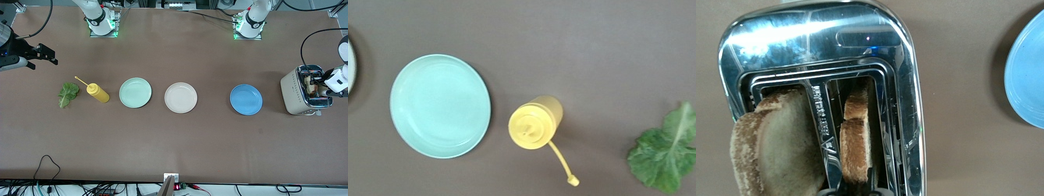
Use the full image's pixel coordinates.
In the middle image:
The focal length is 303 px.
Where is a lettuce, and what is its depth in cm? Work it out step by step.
Pixel: (666, 154)
Edges: (650, 129), (693, 167)
Size in the image = √((693 − 650)² + (167 − 129)²) = 57 px
Actual size ≈ 10.6 cm
Depth = focal length × actual size ÷ size in the image = 303 × 10.6 ÷ 57 = 56.3 cm
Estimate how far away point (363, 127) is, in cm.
61.9
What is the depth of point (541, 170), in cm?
59.1
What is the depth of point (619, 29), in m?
0.542
